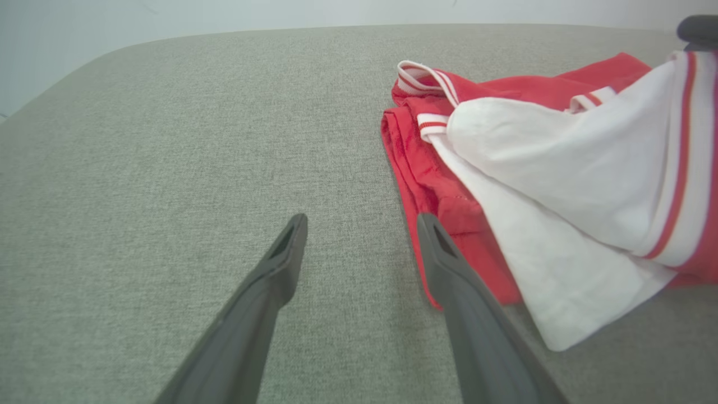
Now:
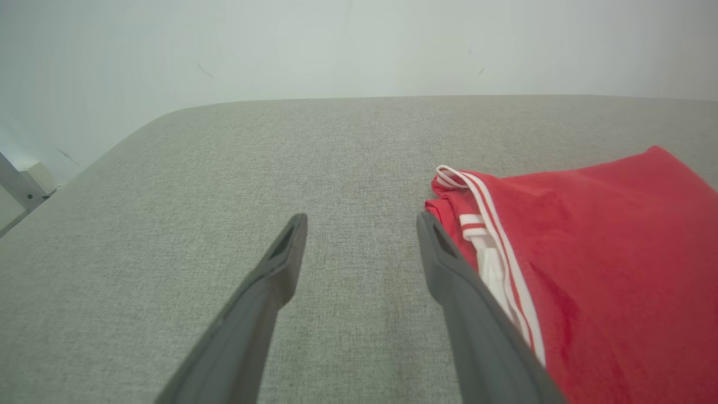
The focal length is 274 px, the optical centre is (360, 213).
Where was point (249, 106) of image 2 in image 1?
[195, 37]
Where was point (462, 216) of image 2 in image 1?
[420, 116]
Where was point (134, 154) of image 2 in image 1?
[64, 92]
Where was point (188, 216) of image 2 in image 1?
[120, 144]
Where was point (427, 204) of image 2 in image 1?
[385, 112]
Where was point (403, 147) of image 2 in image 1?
[363, 66]
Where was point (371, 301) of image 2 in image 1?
[322, 213]
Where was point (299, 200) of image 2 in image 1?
[244, 120]
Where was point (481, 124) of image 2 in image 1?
[449, 44]
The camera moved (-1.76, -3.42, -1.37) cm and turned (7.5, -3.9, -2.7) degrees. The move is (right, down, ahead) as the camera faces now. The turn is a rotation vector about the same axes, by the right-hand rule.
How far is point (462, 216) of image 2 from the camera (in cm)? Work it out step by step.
In image 1: (420, 116)
Lens distortion: small
Without the rotation = (420, 116) rotated by (-7.5, 3.9, 2.7) degrees = (441, 157)
Shift in y = 157 - 216 = -59 px
Pixels from centre = 157 - 213 = -56 px
Depth = (focal length * move down - pixels from centre * move ahead) / shift = (274 * (-3.42) - (-56) * (-1.37)) / (-59) = (-937.08 - 76.72) / (-59) = -1013.8 / (-59) = 17.2 cm
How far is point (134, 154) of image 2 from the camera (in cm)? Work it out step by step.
In image 1: (64, 92)
Lens distortion: too large to triangulate
Depth by eye ≈ 32.4 cm
